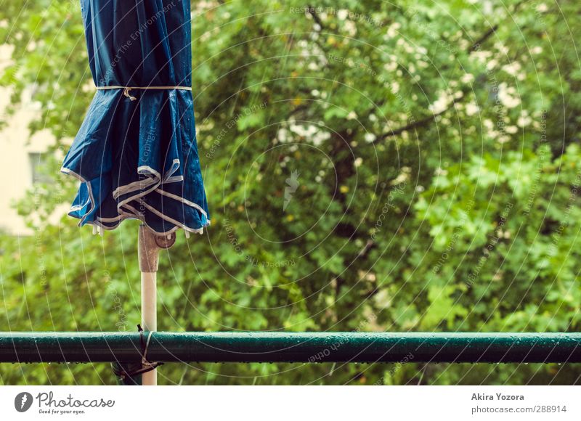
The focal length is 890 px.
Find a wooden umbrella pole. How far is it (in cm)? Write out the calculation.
Position in the image: (149, 284)
Edge pixels: (148, 385), (151, 231)
Span in pixels = √((151 - 148)² + (385 - 231)²) = 154 px
Actual span ≈ 27.0 cm
Distance from the camera = focal length × actual span / span in pixels = 890 × 27.0 / 154 = 156.0 cm
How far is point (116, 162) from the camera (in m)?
1.524
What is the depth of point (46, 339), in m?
1.455
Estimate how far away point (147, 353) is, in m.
1.475
